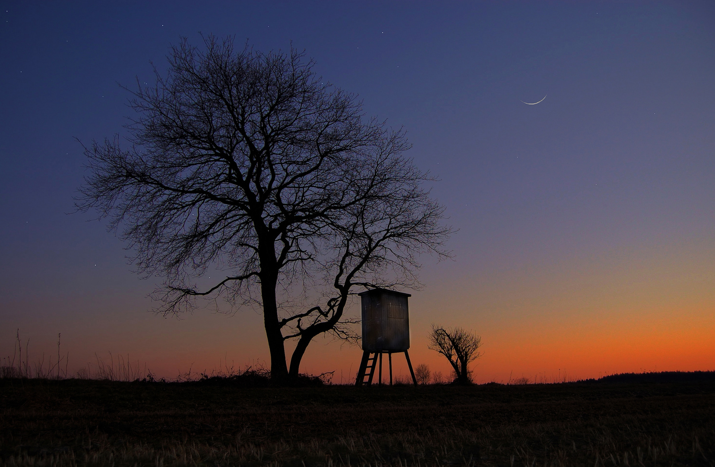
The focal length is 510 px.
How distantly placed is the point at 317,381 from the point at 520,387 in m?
7.61

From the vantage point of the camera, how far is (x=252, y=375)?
17125 millimetres

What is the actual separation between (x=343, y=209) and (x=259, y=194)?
301 centimetres

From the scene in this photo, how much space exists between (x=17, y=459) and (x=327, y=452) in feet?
10.5

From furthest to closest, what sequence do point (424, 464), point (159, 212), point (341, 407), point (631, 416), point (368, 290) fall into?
point (368, 290) → point (159, 212) → point (341, 407) → point (631, 416) → point (424, 464)

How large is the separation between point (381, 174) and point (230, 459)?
14534 millimetres

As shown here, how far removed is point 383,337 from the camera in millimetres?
19969

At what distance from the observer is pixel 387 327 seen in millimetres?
20156

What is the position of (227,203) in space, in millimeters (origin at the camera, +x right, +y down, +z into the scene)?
(-4511, -1058, 17859)

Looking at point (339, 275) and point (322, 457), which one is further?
point (339, 275)

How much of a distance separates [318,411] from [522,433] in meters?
4.35

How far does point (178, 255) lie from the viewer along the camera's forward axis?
16922 millimetres

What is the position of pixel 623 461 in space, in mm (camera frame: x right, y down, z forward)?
(2648, 2265, 5109)

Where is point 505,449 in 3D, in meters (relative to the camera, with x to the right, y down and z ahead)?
(1.73, 2.53, 6.01)

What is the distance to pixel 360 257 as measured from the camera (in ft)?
61.8

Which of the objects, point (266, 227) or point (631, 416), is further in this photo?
point (266, 227)

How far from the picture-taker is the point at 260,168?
712 inches

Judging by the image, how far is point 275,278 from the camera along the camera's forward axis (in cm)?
1822

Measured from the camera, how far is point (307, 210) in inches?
713

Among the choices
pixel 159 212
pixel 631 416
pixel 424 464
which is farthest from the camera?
pixel 159 212

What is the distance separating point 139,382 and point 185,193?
244 inches

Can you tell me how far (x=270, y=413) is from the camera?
964 cm

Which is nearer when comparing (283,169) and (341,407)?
(341,407)
